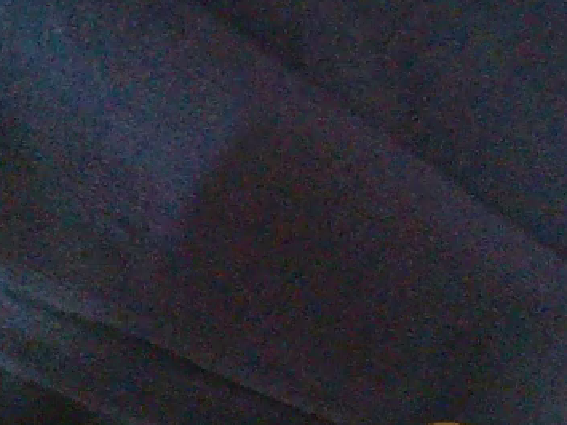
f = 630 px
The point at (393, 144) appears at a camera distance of 0.089 metres.
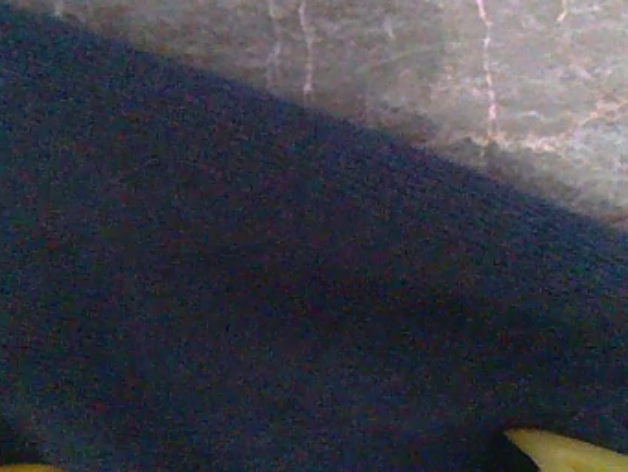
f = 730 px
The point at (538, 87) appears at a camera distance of 0.080 metres.
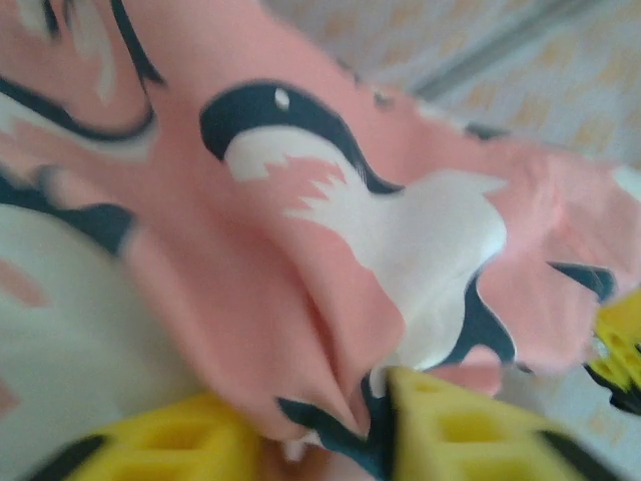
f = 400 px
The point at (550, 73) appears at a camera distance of 0.620 metres.
